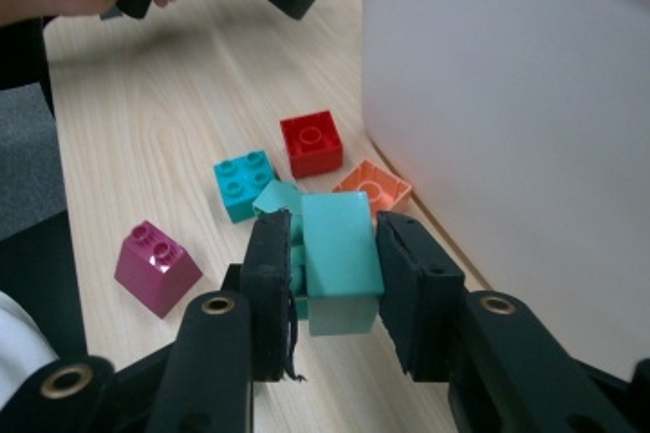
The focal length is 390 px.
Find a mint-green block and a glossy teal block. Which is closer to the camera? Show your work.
Mint-green block: pixel (343, 275), depth ~ 9.4 cm
Glossy teal block: pixel (244, 175), depth ~ 22.4 cm
Comparison: 9.4 < 22.4
Closer to the camera: mint-green block
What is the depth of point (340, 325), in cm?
10.7
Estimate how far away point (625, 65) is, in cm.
8.4
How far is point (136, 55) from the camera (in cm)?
32.9
